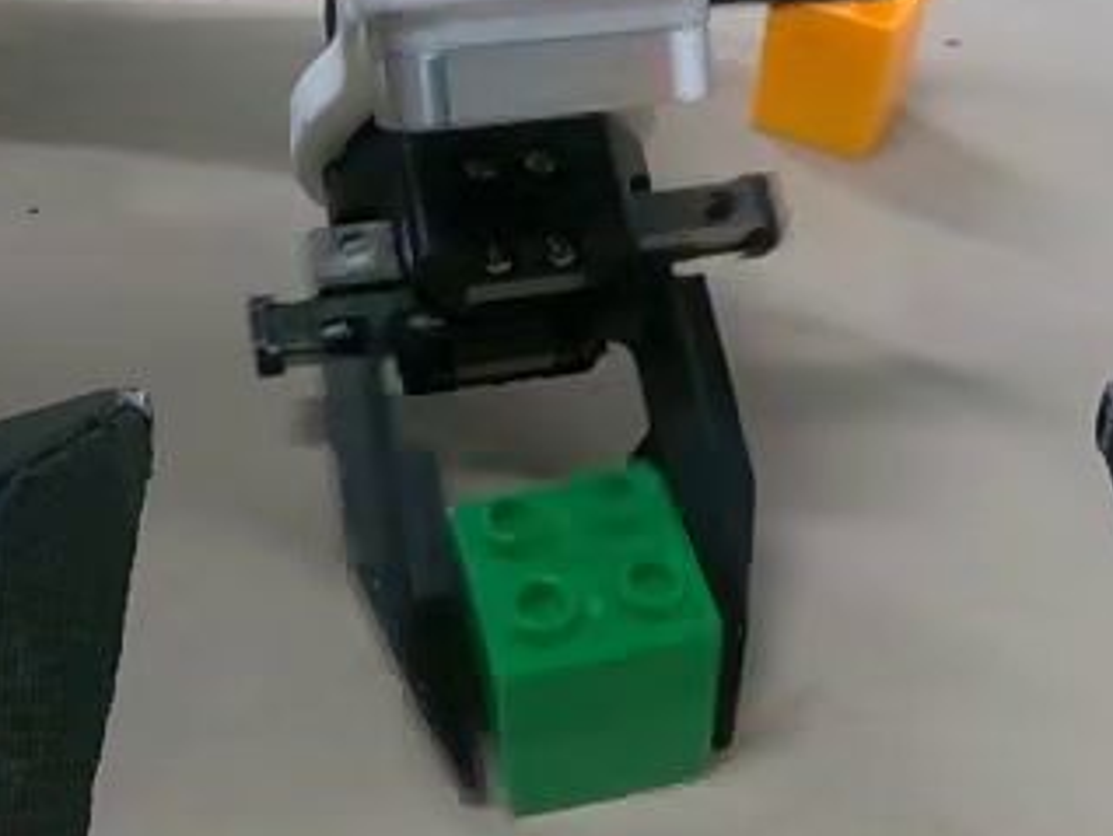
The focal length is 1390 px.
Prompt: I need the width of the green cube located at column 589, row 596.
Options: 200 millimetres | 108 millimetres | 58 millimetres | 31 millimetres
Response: 31 millimetres

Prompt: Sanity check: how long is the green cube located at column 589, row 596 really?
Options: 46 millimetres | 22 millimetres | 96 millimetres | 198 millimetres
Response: 46 millimetres

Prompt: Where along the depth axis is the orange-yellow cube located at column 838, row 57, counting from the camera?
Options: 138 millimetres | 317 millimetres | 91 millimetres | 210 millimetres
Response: 317 millimetres

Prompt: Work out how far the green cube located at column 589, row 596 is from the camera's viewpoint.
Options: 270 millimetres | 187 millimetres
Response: 187 millimetres

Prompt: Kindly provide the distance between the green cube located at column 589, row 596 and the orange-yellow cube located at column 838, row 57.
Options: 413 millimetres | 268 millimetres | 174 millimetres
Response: 174 millimetres

